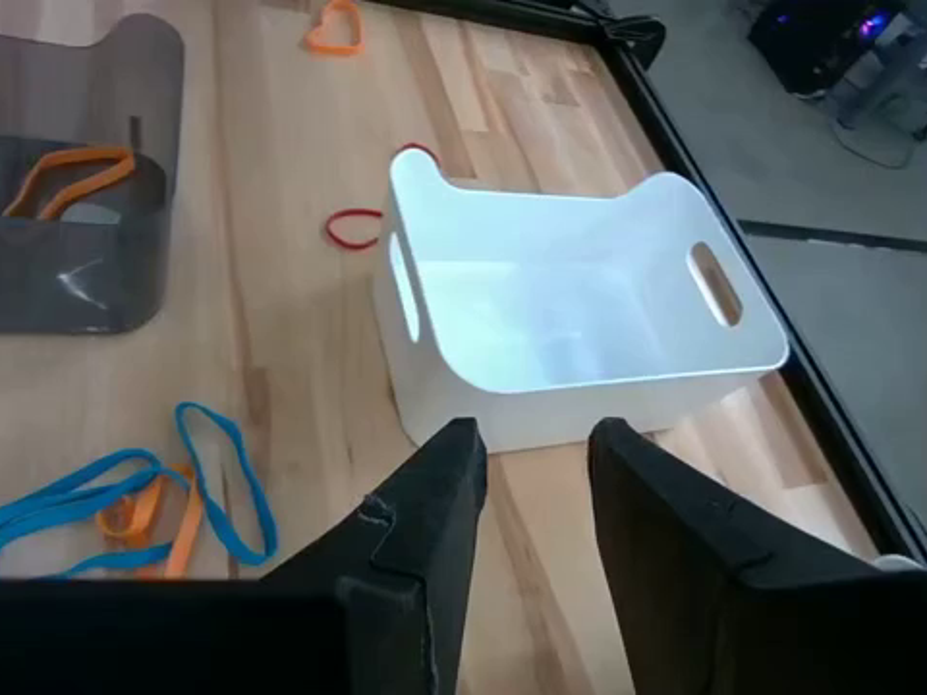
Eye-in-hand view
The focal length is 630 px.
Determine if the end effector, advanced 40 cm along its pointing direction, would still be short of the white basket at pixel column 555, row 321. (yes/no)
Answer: no
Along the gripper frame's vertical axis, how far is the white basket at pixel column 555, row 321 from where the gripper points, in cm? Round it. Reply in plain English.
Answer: For the arm to point straight at the white basket at pixel column 555, row 321, its up/down shift in the end effector's frame is 7 cm down.
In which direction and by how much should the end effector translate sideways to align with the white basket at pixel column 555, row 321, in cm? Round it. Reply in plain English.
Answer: To be in line with the white basket at pixel column 555, row 321, the fingertips should slide 3 cm to the right.
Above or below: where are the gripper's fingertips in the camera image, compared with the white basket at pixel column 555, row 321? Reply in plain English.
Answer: In the camera image, the gripper's fingertips are below the white basket at pixel column 555, row 321.
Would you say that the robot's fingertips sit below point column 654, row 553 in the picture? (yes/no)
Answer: No.
